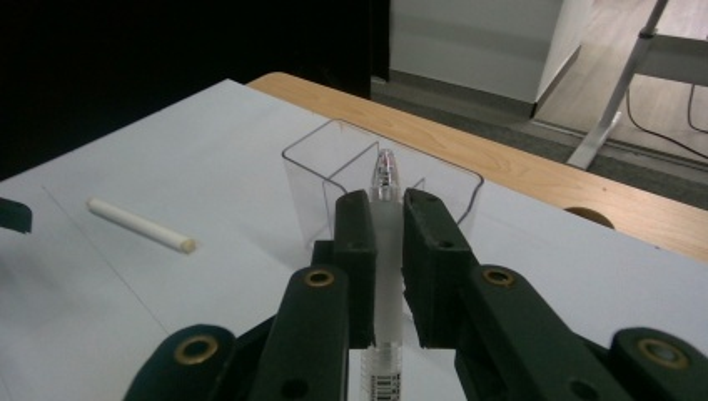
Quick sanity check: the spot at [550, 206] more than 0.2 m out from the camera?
yes
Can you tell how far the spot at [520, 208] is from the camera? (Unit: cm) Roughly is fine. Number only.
34
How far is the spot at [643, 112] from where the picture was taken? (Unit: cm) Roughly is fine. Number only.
155
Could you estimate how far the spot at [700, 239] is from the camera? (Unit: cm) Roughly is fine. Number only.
32
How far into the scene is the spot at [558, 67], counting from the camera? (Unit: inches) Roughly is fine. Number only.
66
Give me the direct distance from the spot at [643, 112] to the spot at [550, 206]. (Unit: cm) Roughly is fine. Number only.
166
